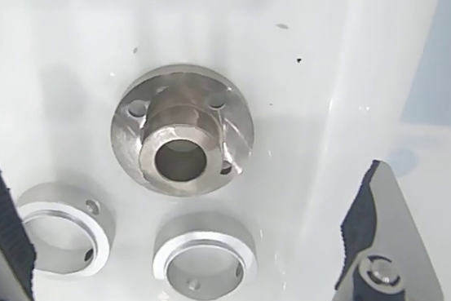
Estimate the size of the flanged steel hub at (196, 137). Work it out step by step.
True size ≈ 5.2 cm
Opposite edges: (120, 99), (245, 162)
Size in pixels = √((245 - 120)² + (162 - 99)²) = 140 px
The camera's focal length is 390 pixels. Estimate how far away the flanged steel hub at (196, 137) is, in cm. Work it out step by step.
Depth = focal length × true size / size in pixels = 390 × 5.2 / 140 = 14.5 cm
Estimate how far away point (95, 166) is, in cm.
17.3
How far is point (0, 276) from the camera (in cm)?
8.3
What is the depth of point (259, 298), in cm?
20.8
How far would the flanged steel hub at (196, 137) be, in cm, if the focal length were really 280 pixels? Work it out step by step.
Depth = focal length × true size / size in pixels = 280 × 5.2 / 140 = 10.4 cm
